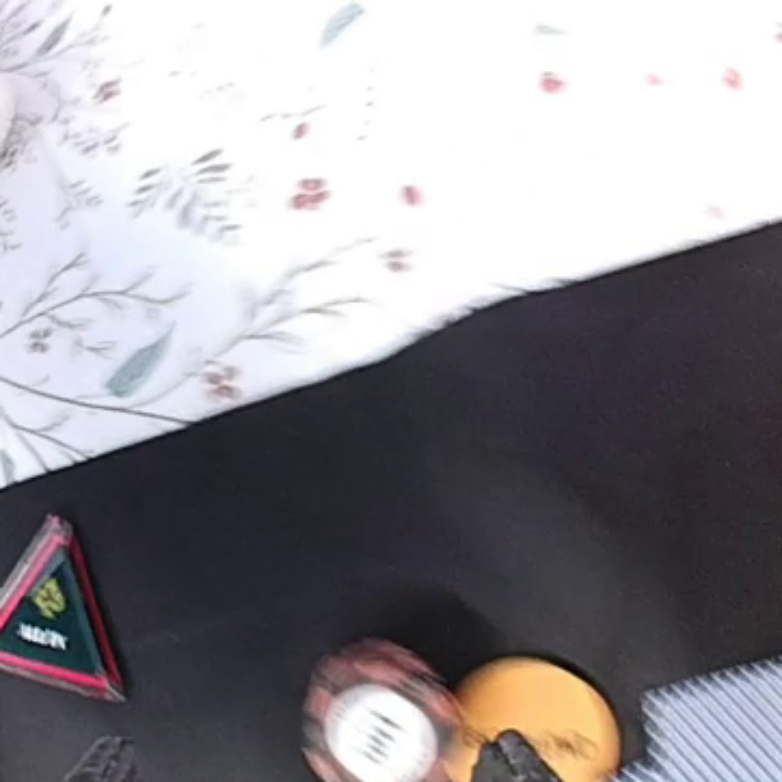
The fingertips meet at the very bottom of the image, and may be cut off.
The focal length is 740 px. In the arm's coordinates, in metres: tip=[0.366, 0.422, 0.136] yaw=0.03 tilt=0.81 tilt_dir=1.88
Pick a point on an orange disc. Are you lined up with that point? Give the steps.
Orange disc: at (521, 694)
Spot straight below the gripper: (413, 704)
Error right in the image ~ 0.028 m
Error up in the image ~ -0.001 m
Image right, in the arm's axes = (cos(yaw), sin(yaw)) = (cos(0.03), sin(0.03)) = (1.000, 0.030)
Image up, in the arm's axes = (-sin(yaw), cos(yaw)) = (-0.030, 1.000)
Move = error right * image right + error up * image up = 0.028 * (1.000, 0.030) + (-0.001) * (-0.030, 1.000) = (0.028, 0.000) m
New position = tip + move = (0.366, 0.422) + (0.028, 0.000) = (0.394, 0.422) m
Length of the move = sqrt(0.028**2 + 0.000**2) = 0.028 m
Lined up (within 0.02 m)? 0.028 >= 0.02, so no
